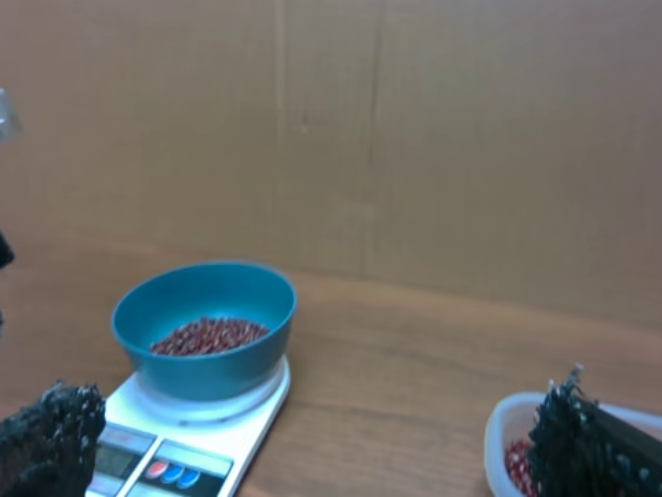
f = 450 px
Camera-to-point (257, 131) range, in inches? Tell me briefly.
Approximately 25.6 inches.
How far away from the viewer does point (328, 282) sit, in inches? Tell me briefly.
That's 26.5 inches.
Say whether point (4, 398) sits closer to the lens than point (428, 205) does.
Yes.
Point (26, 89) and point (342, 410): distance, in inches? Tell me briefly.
Best guess: 30.1 inches.
